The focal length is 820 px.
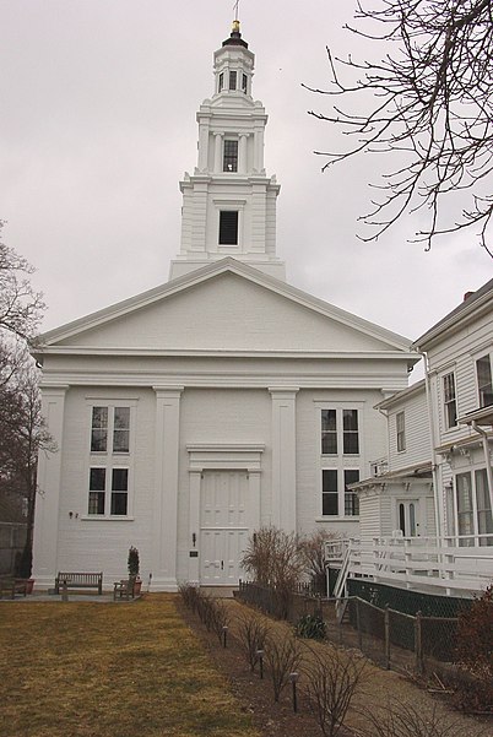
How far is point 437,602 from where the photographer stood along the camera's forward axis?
54.2ft

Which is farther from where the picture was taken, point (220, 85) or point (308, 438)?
point (220, 85)

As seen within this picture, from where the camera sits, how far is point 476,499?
63.4ft

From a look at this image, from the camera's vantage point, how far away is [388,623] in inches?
525

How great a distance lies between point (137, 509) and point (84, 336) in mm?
7515

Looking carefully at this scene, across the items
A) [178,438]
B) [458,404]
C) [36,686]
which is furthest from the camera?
[178,438]

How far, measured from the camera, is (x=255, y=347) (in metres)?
34.5

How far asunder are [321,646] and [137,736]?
8254mm

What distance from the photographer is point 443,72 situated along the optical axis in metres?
5.36

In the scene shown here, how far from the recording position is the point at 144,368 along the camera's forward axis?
33.9m

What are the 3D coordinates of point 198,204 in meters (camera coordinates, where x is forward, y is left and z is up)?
(40.72, 2.40, 8.16)

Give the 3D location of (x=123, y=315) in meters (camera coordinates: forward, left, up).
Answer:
(34.19, 5.14, 2.20)

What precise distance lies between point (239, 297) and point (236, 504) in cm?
877

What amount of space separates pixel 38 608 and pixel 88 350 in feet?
41.6

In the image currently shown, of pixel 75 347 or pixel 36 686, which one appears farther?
pixel 75 347

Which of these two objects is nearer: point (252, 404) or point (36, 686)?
point (36, 686)

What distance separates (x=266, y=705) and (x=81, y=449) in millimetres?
24322

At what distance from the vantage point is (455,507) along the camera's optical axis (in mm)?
20500

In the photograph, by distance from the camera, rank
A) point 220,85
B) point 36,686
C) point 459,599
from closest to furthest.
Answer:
point 36,686 → point 459,599 → point 220,85

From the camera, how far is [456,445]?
19625 millimetres

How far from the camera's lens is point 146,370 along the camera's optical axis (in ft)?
111

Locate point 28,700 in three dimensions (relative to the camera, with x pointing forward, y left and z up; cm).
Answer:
(1036, 275, -420)

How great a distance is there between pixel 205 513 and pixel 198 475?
5.06 ft
